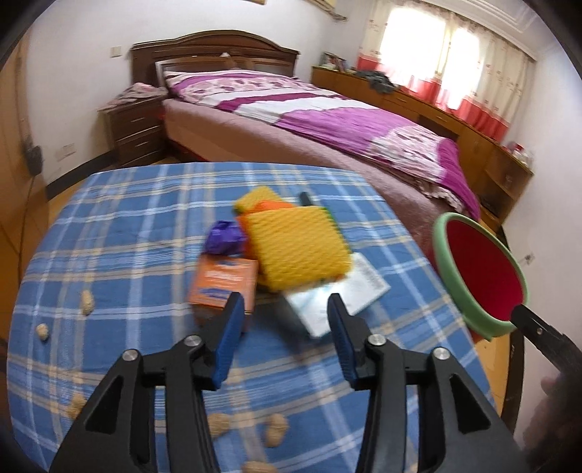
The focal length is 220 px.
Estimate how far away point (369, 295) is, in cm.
18.2
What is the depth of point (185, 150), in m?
1.290
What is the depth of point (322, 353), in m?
0.175
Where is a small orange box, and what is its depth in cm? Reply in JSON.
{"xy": [219, 276], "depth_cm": 16.3}
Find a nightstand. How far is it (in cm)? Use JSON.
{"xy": [136, 135], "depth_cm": 117.0}
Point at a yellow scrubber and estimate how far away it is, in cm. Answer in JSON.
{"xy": [300, 247], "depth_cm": 18.6}
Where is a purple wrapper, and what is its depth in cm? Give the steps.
Location: (227, 238)
Edges: (223, 255), (226, 220)
Size in pixels = sqrt((226 - 223)^2 + (255 - 220)^2) = 35 px
Physical size ≈ 2.8 cm
Distance from the camera = focal length * physical size / size in pixels = 220 * 2.8 / 35 = 17.6 cm
